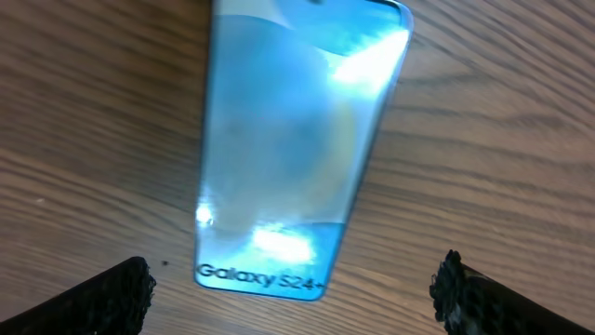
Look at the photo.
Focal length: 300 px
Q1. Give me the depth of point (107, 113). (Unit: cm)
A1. 13.5cm

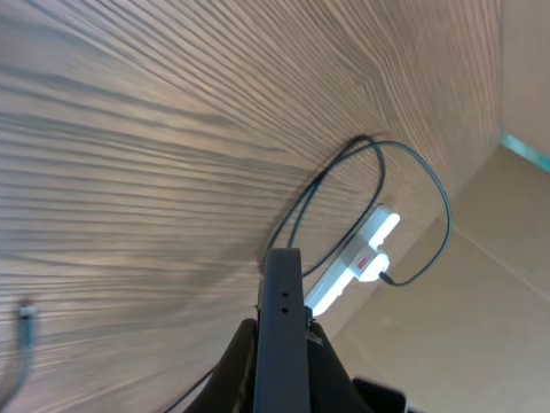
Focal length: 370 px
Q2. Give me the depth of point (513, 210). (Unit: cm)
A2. 78.3cm

